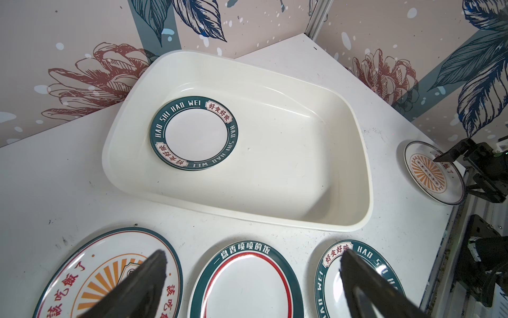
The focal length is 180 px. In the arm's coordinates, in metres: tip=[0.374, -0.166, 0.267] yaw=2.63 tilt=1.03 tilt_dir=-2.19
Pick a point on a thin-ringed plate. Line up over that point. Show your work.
Thin-ringed plate: at (247, 285)
Going straight down, the gripper lands at: (225, 269)
Offset right in the picture ≈ 0.039 m
Offset up in the picture ≈ -0.022 m
Picture right, in the arm's axes = (cos(yaw), sin(yaw)) = (cos(2.63), sin(2.63)) = (-0.872, 0.490)
Picture up, in the arm's axes = (-sin(yaw), cos(yaw)) = (-0.490, -0.872)
Move = offset right × picture right + offset up × picture up = 0.039 × (-0.872, 0.490) + (-0.022) × (-0.490, -0.872) = (-0.023, 0.038) m
Target = tip + move = (0.374, -0.166) + (-0.023, 0.038) = (0.351, -0.128) m
Distance to move = √((-0.023)² + 0.038²) = 0.044 m
Lined up already (within 0.02 m)? 0.044 ≥ 0.02, so no
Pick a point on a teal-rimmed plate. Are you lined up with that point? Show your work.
Teal-rimmed plate: at (329, 290)
Going straight down, the gripper lands at: (225, 269)
Offset right in the picture ≈ 0.190 m
Offset up in the picture ≈ -0.032 m
Picture right, in the arm's axes = (cos(yaw), sin(yaw)) = (cos(2.63), sin(2.63)) = (-0.872, 0.490)
Picture up, in the arm's axes = (-sin(yaw), cos(yaw)) = (-0.490, -0.872)
Move = offset right × picture right + offset up × picture up = 0.190 × (-0.872, 0.490) + (-0.032) × (-0.490, -0.872) = (-0.150, 0.121) m
Target = tip + move = (0.374, -0.166) + (-0.150, 0.121) = (0.224, -0.045) m
Distance to move = √((-0.150)² + 0.121²) = 0.193 m
Lined up (within 0.02 m)? 0.193 ≥ 0.02, so no
